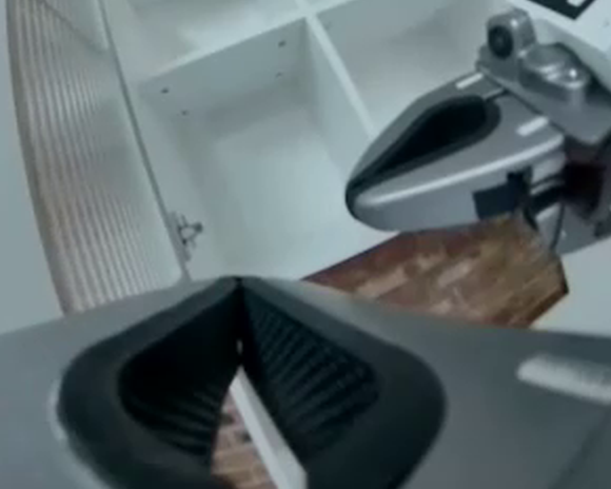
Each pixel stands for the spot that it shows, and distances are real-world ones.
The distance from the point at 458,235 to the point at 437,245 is 2 in.
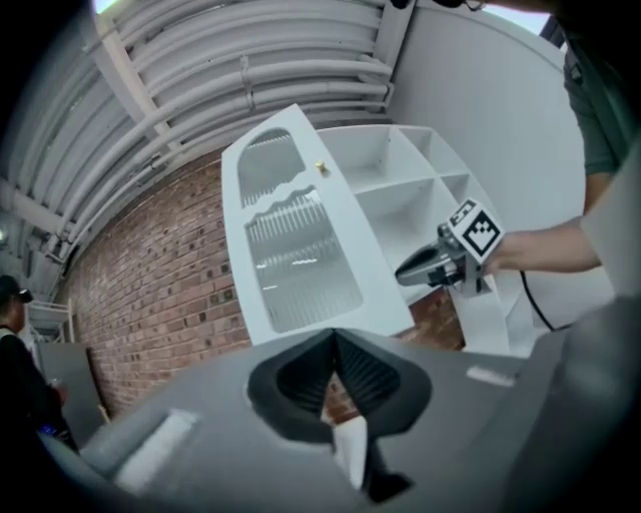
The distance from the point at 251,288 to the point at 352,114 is 59 in.
